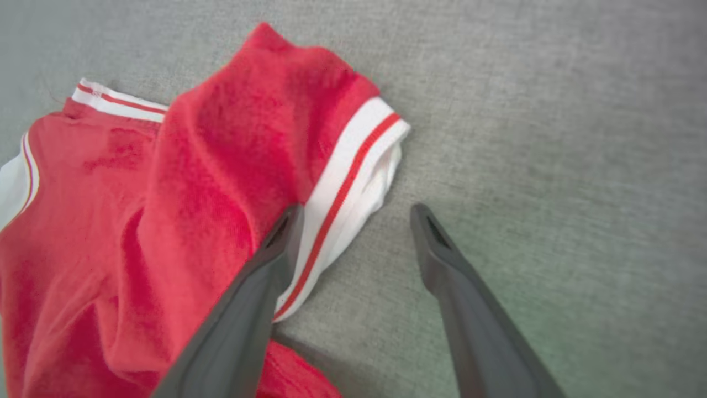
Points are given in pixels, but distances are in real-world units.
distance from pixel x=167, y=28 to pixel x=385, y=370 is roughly twenty-two centimetres
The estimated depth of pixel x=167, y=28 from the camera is sixteen centimetres.
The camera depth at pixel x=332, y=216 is ten centimetres.
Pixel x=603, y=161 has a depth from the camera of nine centimetres.
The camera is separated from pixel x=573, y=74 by nine centimetres.
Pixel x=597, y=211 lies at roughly nine centimetres from the camera.
